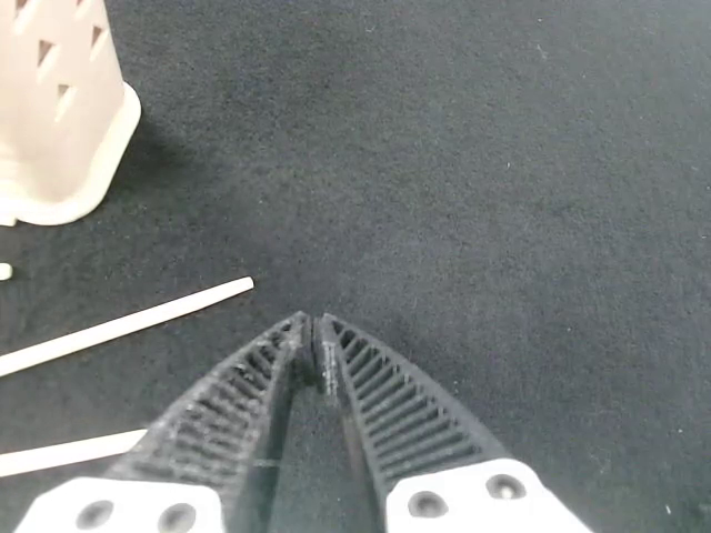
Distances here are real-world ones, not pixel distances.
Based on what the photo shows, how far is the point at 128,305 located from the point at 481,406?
129 millimetres

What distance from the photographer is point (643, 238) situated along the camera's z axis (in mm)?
226

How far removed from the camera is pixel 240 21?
0.244 metres

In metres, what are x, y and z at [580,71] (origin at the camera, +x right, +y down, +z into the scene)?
(0.122, -0.100, 0.268)

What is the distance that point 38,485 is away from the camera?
0.149 m

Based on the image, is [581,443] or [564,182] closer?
[581,443]

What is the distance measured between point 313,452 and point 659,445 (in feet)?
0.416

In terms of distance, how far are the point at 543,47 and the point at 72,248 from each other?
0.248 m

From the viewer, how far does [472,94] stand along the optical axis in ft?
0.813

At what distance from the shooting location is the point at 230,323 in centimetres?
17.9

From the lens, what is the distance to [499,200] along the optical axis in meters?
0.222

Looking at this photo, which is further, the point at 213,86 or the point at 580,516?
the point at 213,86

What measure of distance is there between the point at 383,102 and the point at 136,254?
0.424 ft

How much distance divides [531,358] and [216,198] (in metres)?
0.137

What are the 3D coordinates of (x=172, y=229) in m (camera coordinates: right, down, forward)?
(-0.067, -0.012, 0.192)

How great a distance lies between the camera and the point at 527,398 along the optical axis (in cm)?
18.5

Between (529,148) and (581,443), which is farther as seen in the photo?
(529,148)

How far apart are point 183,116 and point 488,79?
149 mm

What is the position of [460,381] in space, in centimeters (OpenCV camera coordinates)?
(4.0, 4.4, 18.4)

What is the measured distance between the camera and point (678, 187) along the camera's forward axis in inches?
9.55

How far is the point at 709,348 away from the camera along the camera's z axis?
0.677 feet
